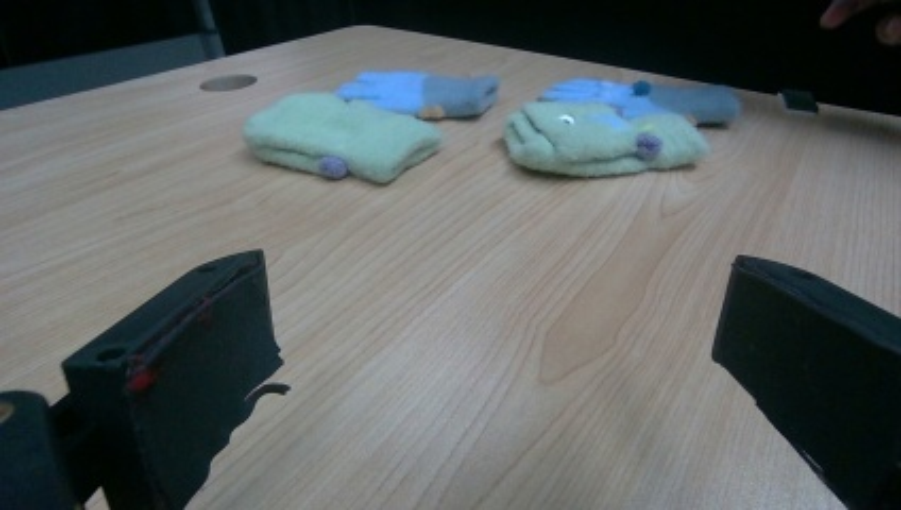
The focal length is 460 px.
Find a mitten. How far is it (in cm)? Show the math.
Location: (336, 139)
Edge pixels: (253, 117), (422, 159)
Apparent size = √((422 − 253)² + (159 − 117)²) = 174 px
Actual size ≈ 10.9 cm
Distance = focal length × actual size / apparent size = 460 × 10.9 / 174 = 28.8 cm
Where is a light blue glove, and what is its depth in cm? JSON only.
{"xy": [430, 96], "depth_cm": 34.9}
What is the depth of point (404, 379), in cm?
15.7
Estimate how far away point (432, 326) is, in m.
0.177
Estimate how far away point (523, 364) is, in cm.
16.2
